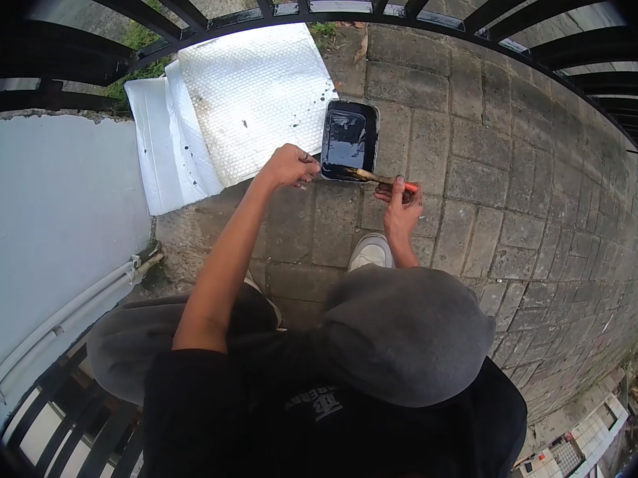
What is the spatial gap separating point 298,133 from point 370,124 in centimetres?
16.4

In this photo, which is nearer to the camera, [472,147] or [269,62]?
[269,62]

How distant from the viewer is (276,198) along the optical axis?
58.0 centimetres

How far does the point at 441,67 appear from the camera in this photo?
0.44 metres

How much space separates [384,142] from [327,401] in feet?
1.70

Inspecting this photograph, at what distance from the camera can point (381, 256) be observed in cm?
54.9

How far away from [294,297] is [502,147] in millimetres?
709

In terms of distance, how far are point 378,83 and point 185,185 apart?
0.54 metres

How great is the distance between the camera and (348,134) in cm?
50.8

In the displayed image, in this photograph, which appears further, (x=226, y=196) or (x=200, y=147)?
(x=226, y=196)

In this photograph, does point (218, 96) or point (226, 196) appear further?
point (226, 196)

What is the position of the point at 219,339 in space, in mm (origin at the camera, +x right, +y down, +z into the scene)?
(-121, 121, 261)

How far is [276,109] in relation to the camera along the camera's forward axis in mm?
489

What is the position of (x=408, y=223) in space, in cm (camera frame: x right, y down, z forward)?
(15.9, -2.8, 41.4)

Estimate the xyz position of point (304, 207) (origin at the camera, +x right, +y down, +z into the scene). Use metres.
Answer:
(-0.033, -0.075, 0.577)

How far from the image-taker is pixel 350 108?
490mm

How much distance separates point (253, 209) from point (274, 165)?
91 millimetres

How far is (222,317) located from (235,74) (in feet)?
1.70

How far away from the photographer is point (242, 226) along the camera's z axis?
0.33m

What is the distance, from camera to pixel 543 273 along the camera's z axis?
58.8cm

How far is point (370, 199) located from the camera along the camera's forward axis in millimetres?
561
